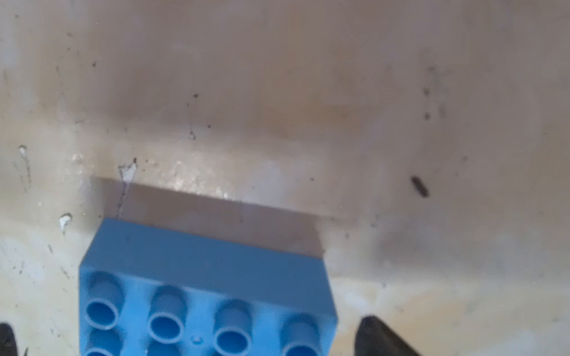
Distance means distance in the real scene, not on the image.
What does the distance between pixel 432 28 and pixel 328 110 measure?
27 millimetres

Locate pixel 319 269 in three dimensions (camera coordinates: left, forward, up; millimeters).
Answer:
(-8, 113, -23)

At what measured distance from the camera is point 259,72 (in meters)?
0.091

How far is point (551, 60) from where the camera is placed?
0.096 meters

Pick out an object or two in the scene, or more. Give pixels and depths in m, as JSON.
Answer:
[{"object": "light blue oblong lego brick", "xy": [206, 321], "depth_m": 0.099}]

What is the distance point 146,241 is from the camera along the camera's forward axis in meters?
0.103

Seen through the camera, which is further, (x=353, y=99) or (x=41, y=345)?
(x=41, y=345)

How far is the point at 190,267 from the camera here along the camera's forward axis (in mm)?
100

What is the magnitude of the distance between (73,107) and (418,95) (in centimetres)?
8.5

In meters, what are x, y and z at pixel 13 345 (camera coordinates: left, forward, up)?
(0.067, 0.087, -0.040)

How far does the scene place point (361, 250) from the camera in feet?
0.382

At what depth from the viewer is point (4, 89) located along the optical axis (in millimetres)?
85

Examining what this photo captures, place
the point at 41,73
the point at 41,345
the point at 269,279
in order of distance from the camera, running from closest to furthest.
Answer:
the point at 41,73, the point at 269,279, the point at 41,345

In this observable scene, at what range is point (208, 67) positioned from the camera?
0.089 metres

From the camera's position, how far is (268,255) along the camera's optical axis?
11.2 centimetres

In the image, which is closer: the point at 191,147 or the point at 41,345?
the point at 191,147

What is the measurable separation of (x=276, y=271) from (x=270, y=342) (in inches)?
0.62

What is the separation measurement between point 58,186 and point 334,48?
0.270 ft
